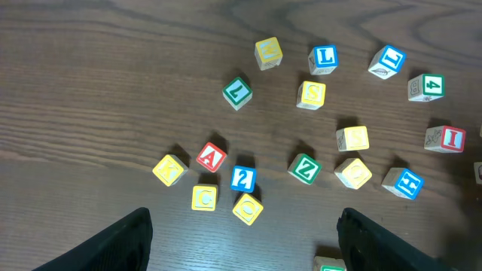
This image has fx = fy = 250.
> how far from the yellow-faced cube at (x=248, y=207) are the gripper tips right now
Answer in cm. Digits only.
22.1
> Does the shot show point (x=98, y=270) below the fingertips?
yes
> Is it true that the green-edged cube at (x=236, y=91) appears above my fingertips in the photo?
yes
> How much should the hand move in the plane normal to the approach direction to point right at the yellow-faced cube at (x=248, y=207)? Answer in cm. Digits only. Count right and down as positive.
(0.8, 14.5)
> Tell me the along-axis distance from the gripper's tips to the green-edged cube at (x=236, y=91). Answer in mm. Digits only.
247
